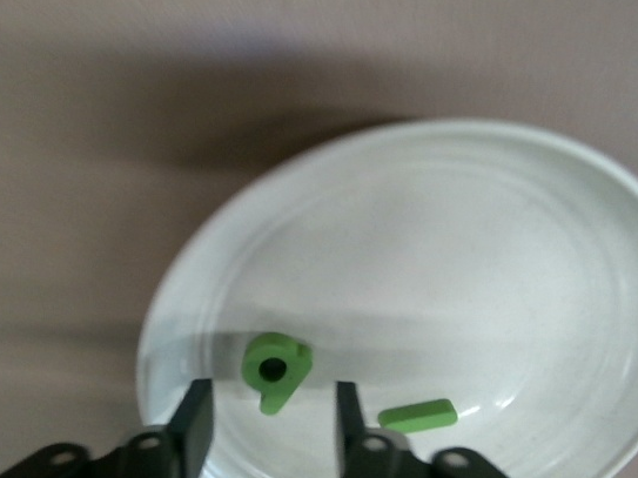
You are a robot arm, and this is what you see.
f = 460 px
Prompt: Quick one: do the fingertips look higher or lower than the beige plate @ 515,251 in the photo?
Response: lower

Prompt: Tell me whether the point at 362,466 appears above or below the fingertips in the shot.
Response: below

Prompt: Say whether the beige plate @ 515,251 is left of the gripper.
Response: no

